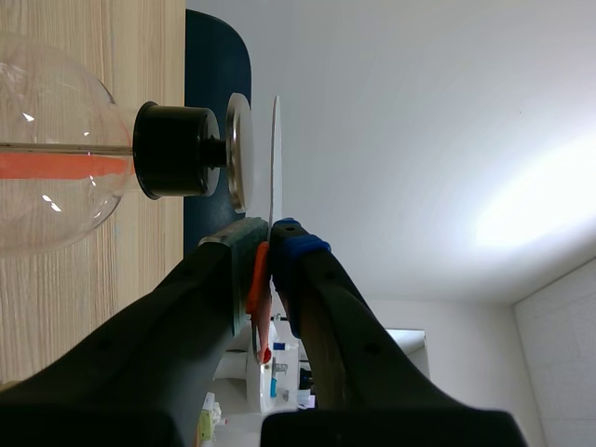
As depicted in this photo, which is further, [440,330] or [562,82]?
[440,330]

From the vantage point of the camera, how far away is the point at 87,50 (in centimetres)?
29.3

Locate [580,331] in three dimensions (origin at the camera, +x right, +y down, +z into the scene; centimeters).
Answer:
(146.9, 58.7, 190.5)

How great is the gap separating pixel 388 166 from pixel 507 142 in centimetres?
41.3

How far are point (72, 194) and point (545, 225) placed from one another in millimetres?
1948

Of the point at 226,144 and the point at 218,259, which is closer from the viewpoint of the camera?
the point at 218,259

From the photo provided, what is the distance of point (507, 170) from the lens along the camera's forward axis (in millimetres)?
1379

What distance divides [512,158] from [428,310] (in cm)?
145.2

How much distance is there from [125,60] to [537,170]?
1.471m

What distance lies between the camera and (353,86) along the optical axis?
3.655 feet

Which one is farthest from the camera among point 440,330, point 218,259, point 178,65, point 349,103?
point 440,330

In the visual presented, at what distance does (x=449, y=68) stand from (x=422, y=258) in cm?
117.6

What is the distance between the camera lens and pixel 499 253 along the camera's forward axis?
6.245 ft

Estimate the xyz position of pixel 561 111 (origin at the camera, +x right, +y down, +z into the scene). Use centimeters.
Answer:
(81.6, -34.9, 113.9)

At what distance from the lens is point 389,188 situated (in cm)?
151.5

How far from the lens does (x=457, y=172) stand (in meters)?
1.407

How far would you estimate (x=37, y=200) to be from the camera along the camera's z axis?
131 mm

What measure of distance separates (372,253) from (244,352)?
1.088 metres

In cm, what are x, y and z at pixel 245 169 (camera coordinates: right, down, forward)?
(-2.4, -2.2, 15.3)

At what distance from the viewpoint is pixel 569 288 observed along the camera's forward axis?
1.989 metres

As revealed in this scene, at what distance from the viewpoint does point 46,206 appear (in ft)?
0.441

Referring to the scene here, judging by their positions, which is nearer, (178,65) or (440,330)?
(178,65)

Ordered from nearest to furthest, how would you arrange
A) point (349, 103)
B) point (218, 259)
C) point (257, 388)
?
point (218, 259) < point (349, 103) < point (257, 388)
